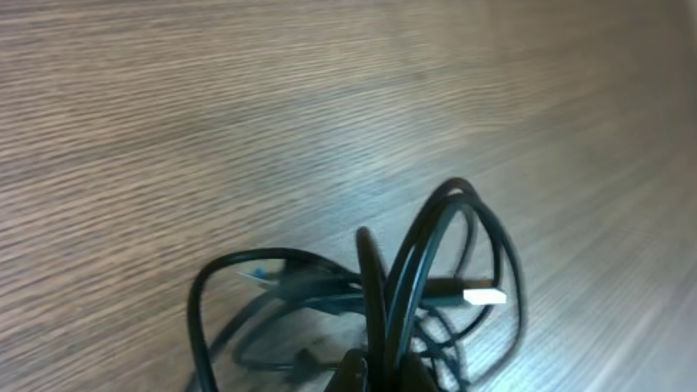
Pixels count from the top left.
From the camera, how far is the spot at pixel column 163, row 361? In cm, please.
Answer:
19.8 centimetres
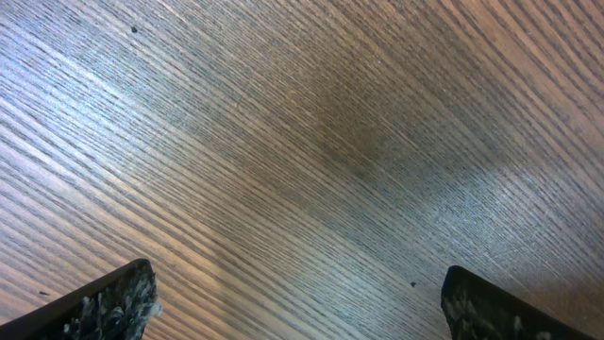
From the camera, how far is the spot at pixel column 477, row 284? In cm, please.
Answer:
7.9 centimetres
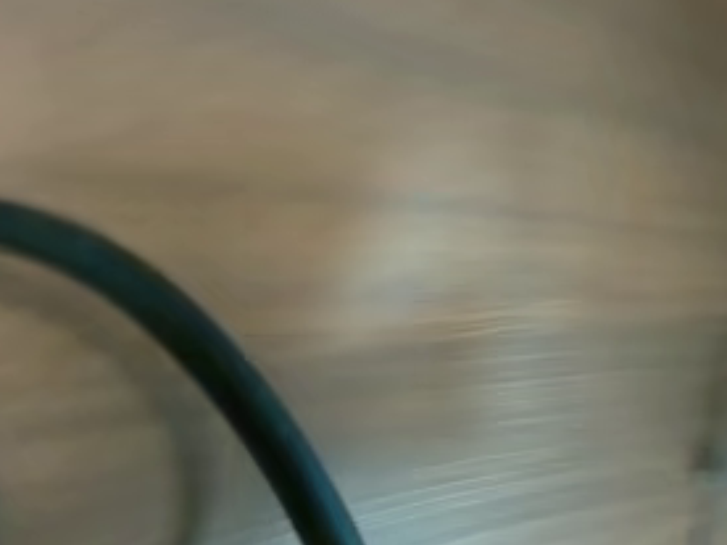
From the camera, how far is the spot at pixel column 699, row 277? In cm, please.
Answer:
47.3 centimetres
